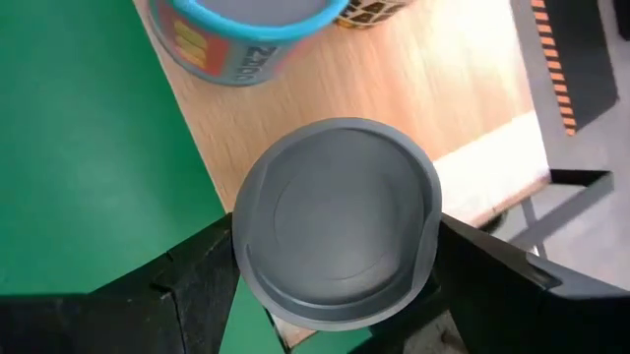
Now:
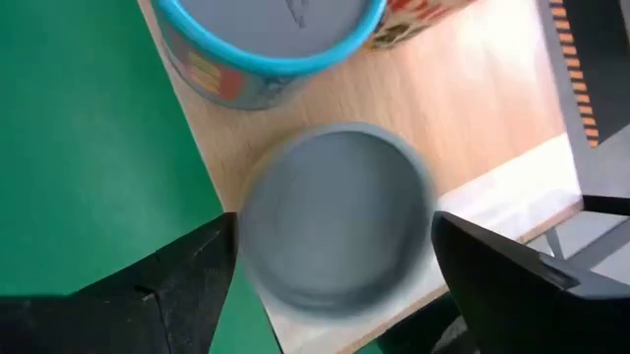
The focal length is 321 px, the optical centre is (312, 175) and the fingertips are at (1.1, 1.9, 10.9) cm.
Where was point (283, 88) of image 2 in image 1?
[266, 59]
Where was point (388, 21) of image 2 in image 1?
[363, 0]
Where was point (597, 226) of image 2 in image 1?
[562, 195]
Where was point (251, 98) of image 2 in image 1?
[236, 71]
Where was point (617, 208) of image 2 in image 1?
[580, 180]
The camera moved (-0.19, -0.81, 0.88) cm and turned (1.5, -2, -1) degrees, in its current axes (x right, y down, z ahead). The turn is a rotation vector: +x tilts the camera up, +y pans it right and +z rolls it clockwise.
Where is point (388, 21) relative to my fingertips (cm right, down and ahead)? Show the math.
Match in image 1: (363, 0)
Lens distortion: small
Corrected for the turn = (363, 0) rotated by (-1.5, 2, 1) degrees = (377, 11)
Parallax in x = 377 − 388 = -11 px
Pixels from centre = 377 − 312 = 65 px
Depth = (focal length × move right − pixels from centre × move ahead) ÷ parallax = (321 × (-0.19) − 65 × 0.88) ÷ (-11) = (-60.99 − 57.2) ÷ (-11) = -118.19 ÷ (-11) = 10.7 cm
Right of the camera = (x − centre x) × depth ÷ focal length = (388 − 312) × 10.7 ÷ 321 = 2.5 cm
Down from the camera = (y − centre y) × depth ÷ focal length = (21 − 175) × 10.7 ÷ 321 = -5.1 cm
From the fingertips = (right, down, depth) − fingertips = (2.5, -5.1, 10.7) − (1.1, 1.9, 10.9) = (1.4, -7.0, -0.2) cm
Between the fingers? no
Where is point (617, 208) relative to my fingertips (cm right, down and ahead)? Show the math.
Match in image 1: (580, 180)
Lens distortion: small
Corrected for the turn = (580, 180) rotated by (-1.5, 2, 1) degrees = (600, 194)
Parallax in x = 600 − 617 = -17 px
Pixels from centre = 600 − 312 = 288 px
Depth = (focal length × move right − pixels from centre × move ahead) ÷ parallax = (321 × (-0.19) − 288 × 0.88) ÷ (-17) = (-60.99 − 253.44) ÷ (-17) = -314.43 ÷ (-17) = 18.5 cm
Right of the camera ≈ 17.9 cm
Down from the camera ≈ 2.0 cm
From the fingertips = (right, down, depth) − fingertips = (17.9, 2.0, 18.5) − (1.1, 1.9, 10.9) = (16.8, 0.1, 7.6) cm
Between the fingers? no
